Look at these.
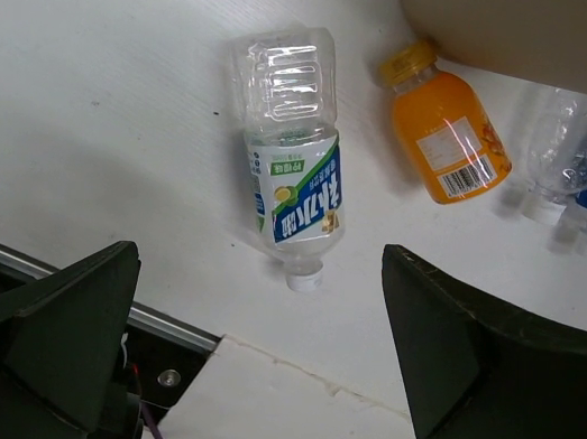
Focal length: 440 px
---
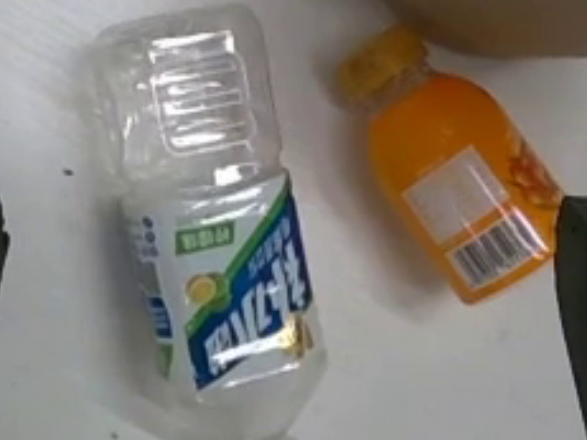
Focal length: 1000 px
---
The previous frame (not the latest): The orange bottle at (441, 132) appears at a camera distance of 0.308 meters.
